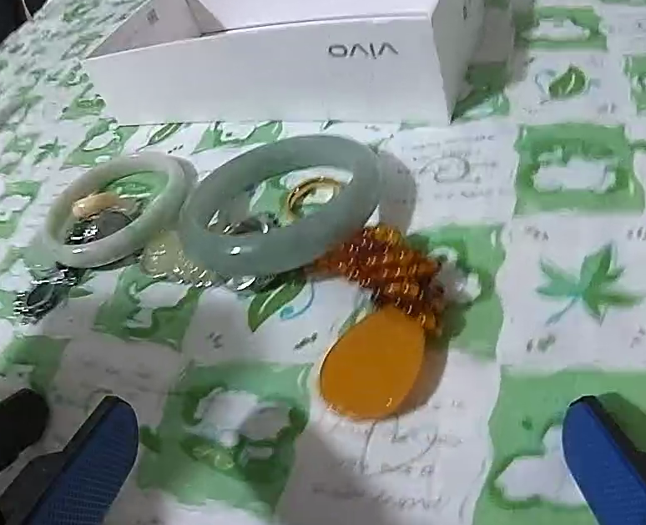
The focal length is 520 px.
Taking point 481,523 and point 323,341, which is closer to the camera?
point 481,523

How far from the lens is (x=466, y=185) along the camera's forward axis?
0.537 feet

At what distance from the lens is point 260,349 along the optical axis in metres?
0.149

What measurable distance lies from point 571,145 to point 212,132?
0.157 meters

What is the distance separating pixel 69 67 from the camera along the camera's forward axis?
37.0 centimetres

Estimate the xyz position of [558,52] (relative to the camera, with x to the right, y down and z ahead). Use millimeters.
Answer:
(103, -93, 195)

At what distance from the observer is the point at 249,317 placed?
15.8cm

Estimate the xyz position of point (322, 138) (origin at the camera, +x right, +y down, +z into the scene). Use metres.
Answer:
(0.000, -0.046, 0.188)

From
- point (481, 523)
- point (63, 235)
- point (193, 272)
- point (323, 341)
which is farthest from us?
point (63, 235)

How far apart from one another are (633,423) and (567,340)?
0.029 meters

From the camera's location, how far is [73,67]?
365mm

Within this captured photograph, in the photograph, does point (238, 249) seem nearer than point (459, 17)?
Yes

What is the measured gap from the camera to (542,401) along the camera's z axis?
11.5 centimetres

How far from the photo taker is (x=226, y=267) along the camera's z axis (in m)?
0.153

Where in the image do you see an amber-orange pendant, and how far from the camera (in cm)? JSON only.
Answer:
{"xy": [371, 372], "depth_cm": 12.6}

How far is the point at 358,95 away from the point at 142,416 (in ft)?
0.450

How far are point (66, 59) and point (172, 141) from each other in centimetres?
24.6

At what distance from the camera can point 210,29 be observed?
0.942ft
